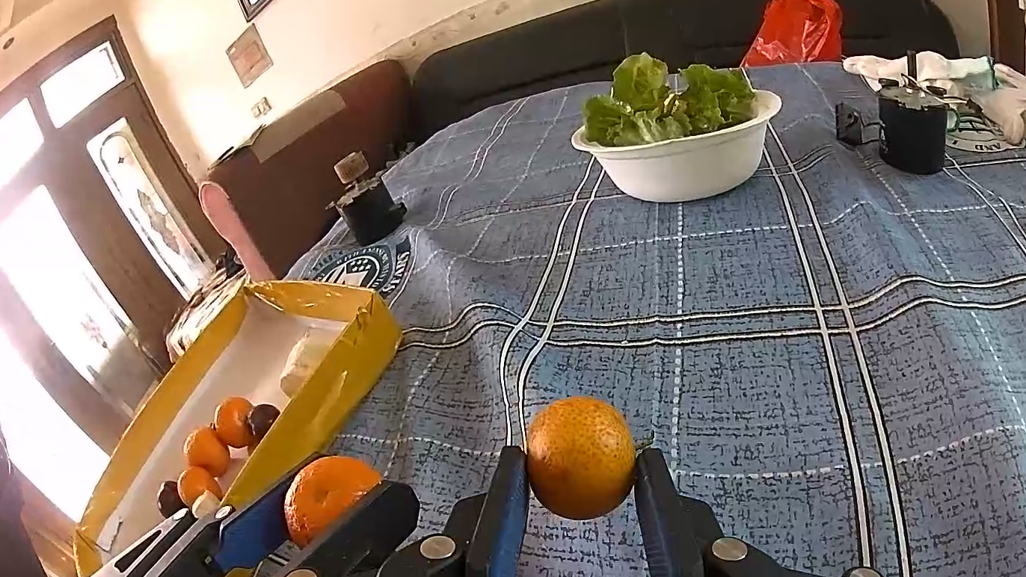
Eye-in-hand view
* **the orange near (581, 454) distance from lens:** 11.2 cm
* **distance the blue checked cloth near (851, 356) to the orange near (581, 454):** 14.2 cm
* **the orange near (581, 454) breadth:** 2.8 cm
